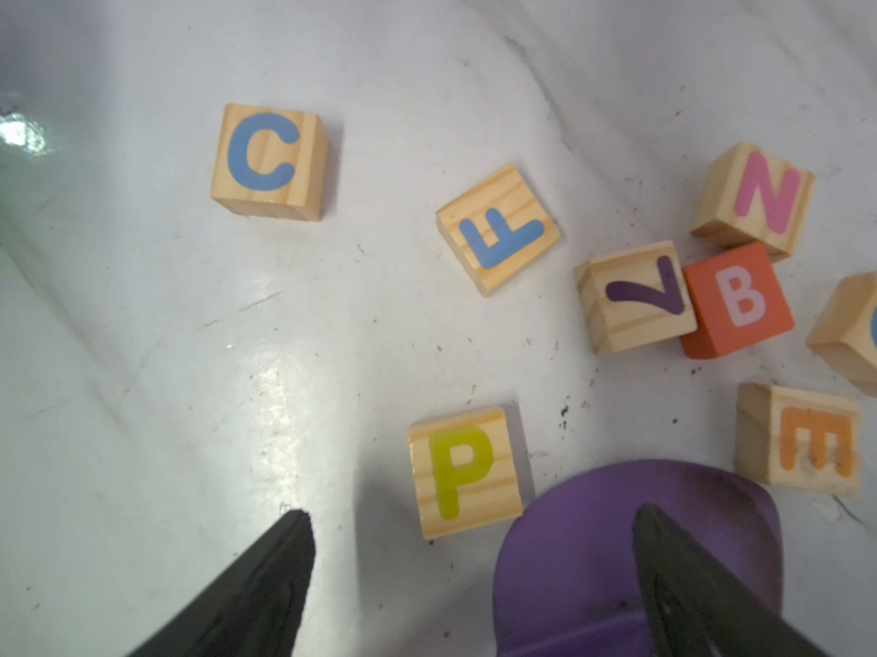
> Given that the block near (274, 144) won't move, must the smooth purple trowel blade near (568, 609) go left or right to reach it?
left
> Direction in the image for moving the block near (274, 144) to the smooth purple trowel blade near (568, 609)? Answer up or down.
down
